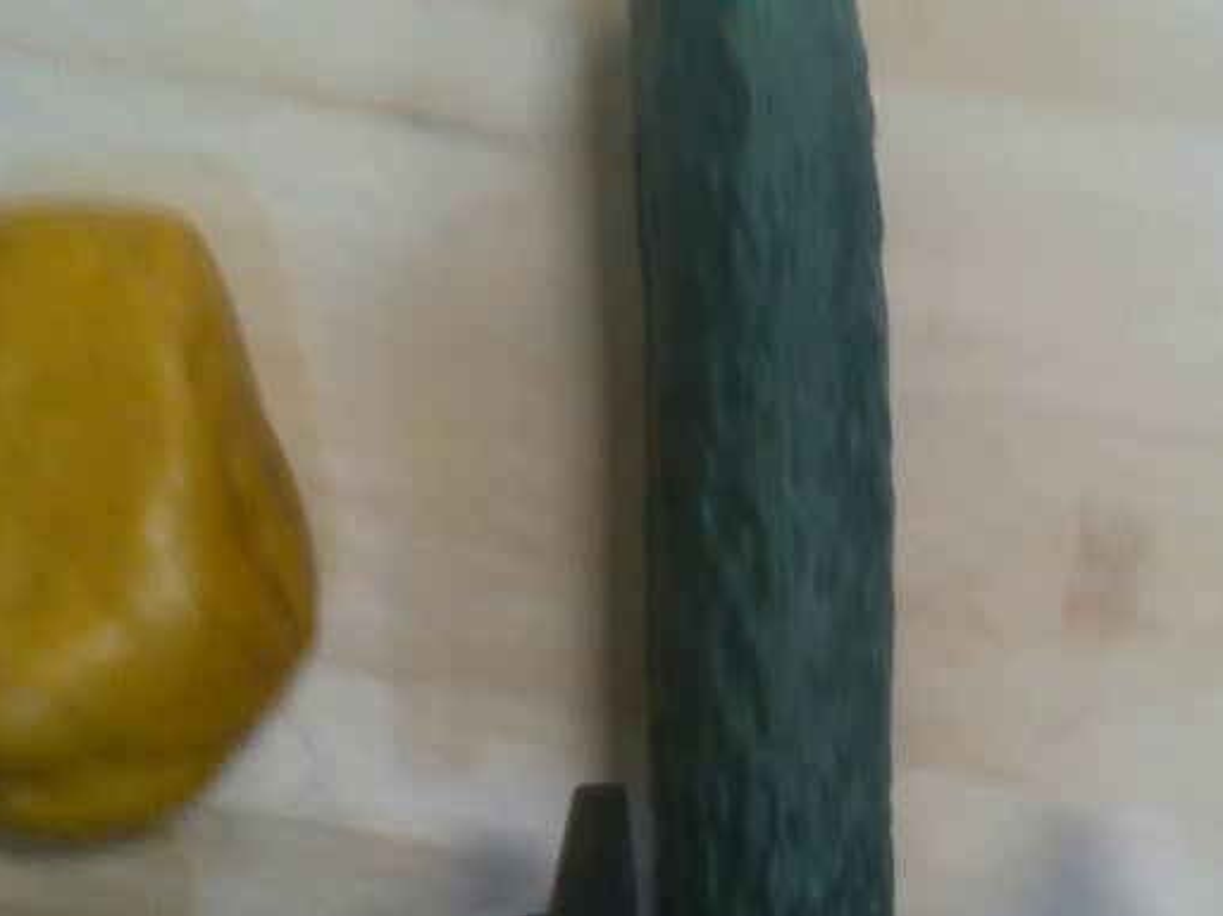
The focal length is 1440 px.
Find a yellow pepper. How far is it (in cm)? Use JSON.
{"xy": [96, 511], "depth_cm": 18.8}
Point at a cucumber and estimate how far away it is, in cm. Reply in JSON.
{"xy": [768, 549], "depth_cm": 19.7}
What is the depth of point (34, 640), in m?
0.183
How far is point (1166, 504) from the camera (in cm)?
24.4
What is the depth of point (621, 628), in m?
0.235
